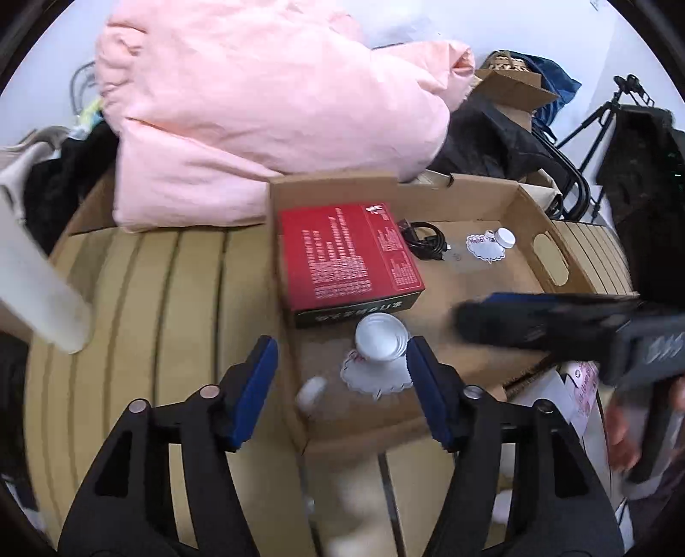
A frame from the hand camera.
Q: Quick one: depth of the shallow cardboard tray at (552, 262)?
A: 0.243 m
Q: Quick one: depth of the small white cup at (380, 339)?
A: 0.191 m
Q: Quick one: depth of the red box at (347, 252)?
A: 0.209 m
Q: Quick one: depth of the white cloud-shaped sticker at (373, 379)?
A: 0.188 m
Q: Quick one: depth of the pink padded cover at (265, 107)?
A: 0.172 m
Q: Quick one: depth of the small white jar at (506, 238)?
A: 0.286 m
